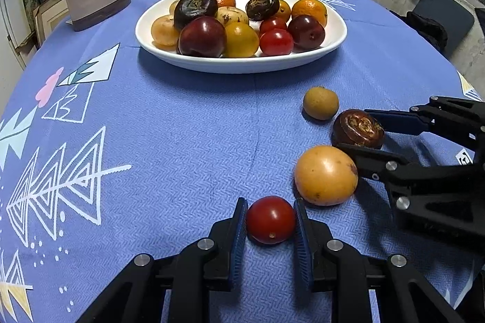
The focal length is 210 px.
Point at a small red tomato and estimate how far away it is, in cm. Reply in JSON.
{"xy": [270, 218], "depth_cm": 10.3}
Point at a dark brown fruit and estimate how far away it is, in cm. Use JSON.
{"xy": [355, 126], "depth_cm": 14.5}
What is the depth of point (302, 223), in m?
0.097
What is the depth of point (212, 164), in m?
0.141
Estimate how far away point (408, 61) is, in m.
0.262
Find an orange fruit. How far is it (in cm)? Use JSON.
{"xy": [307, 6], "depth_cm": 20.3}
